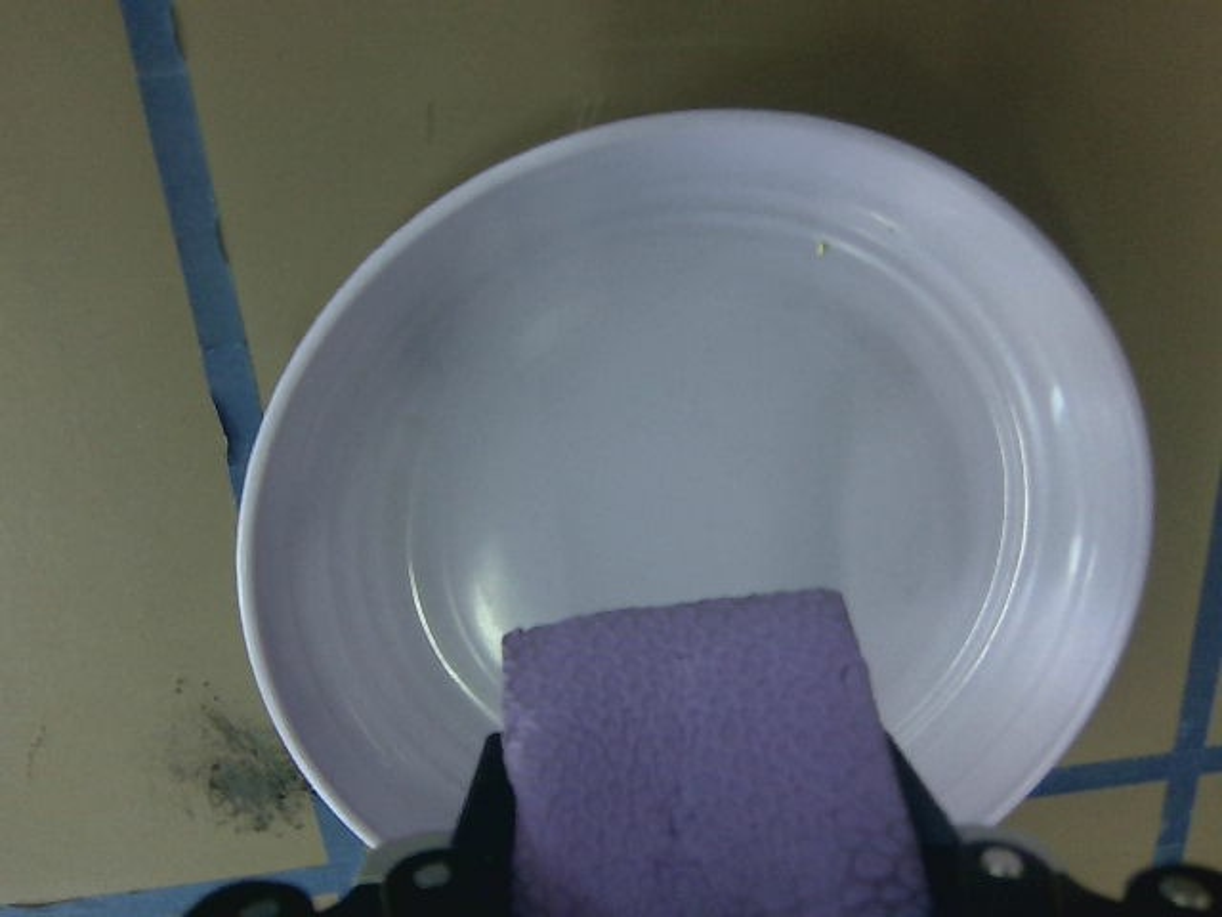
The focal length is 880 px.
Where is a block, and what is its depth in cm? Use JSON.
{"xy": [695, 747], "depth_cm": 12.2}
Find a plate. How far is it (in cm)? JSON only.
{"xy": [724, 383], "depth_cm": 20.1}
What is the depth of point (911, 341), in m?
0.20
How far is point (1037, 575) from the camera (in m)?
0.21
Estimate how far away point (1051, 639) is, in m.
0.21
